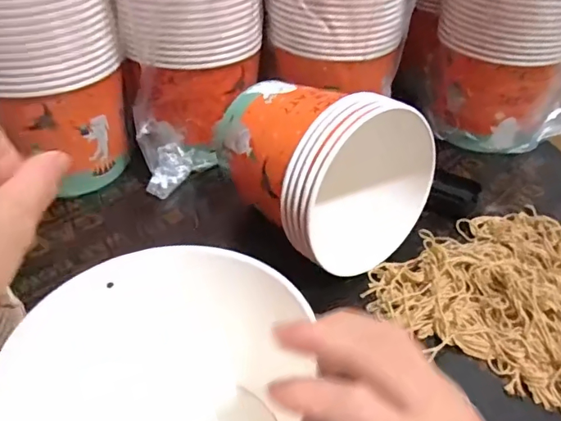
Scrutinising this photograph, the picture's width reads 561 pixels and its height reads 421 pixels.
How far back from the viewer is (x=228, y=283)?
311 millimetres

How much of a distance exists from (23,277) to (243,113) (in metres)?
0.260

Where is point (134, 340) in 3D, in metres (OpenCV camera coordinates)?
(-0.082, 0.074, 0.290)

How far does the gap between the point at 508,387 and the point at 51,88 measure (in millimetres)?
498

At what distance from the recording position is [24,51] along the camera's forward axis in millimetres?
478

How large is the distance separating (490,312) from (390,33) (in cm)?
34.4

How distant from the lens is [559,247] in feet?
1.600

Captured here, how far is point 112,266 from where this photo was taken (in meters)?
0.311

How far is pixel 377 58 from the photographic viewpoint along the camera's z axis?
0.603 meters

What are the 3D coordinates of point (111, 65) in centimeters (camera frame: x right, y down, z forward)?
(-18.0, -15.5, 55.1)

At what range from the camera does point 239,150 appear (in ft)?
1.601

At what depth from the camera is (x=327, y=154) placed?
1.310ft

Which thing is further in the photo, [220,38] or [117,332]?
[220,38]

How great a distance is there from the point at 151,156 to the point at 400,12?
0.339m

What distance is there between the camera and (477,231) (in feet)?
1.746

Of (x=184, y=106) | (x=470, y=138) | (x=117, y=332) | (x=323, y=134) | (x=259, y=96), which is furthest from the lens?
(x=470, y=138)

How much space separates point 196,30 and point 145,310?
34.3cm

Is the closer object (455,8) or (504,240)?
(504,240)

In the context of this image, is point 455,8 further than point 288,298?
Yes

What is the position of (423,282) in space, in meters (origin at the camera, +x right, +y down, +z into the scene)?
(0.136, 0.069, 0.463)

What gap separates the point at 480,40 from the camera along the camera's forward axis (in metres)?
0.587

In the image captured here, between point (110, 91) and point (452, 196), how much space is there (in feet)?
1.329

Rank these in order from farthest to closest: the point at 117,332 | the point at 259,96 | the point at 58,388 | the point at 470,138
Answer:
the point at 470,138
the point at 259,96
the point at 117,332
the point at 58,388
